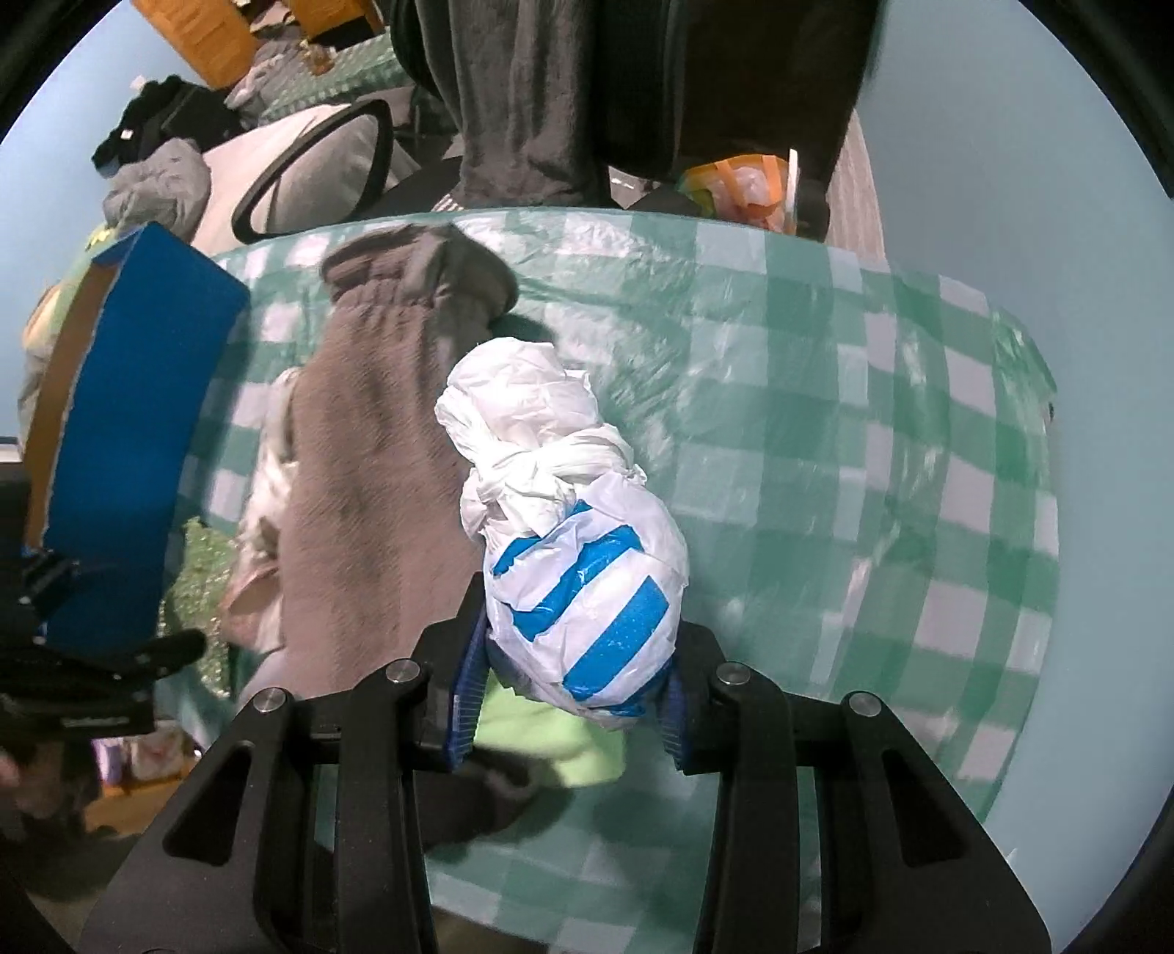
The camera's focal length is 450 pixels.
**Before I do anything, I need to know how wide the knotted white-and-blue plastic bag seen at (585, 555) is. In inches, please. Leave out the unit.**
1.5

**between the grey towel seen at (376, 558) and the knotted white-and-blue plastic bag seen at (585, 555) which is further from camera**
grey towel

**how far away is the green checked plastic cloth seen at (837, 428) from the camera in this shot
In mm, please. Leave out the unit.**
167

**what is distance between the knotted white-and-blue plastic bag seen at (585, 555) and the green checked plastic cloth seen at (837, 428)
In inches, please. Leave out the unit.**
5.6

